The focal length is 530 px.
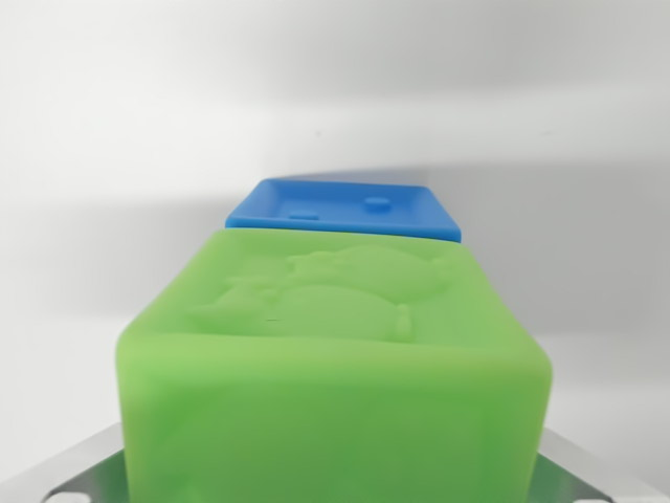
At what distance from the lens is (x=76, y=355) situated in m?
0.186

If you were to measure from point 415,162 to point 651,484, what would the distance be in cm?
15.3

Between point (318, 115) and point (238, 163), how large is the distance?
0.096 feet

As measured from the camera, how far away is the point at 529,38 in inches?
6.10

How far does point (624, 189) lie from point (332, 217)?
97 millimetres

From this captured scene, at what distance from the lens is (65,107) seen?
0.529ft

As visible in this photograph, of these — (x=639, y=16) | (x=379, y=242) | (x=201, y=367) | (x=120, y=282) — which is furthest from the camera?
(x=120, y=282)

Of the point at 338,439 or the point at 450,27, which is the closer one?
the point at 338,439

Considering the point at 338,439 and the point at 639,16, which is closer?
the point at 338,439

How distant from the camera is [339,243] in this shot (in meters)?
0.109

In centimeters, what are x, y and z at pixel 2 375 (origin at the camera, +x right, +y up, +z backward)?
(-12.1, -4.3, -18.9)

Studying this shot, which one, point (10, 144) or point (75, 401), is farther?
point (75, 401)

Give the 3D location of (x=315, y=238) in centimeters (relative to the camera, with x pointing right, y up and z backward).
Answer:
(-0.6, 0.3, -11.2)

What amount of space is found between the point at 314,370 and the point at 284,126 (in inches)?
4.20

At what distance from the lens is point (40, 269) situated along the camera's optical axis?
177 mm

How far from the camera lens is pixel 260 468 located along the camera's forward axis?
7.7 centimetres

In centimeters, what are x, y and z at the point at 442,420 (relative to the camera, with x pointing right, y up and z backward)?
(1.4, -2.3, -7.5)

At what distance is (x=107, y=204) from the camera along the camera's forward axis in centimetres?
17.0

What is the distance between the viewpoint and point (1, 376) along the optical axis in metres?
0.189

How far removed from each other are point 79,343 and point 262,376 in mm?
139

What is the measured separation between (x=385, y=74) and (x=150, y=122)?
0.073 m

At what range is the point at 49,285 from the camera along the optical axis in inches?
7.03

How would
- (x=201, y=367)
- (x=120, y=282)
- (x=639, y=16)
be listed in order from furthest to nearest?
1. (x=120, y=282)
2. (x=639, y=16)
3. (x=201, y=367)
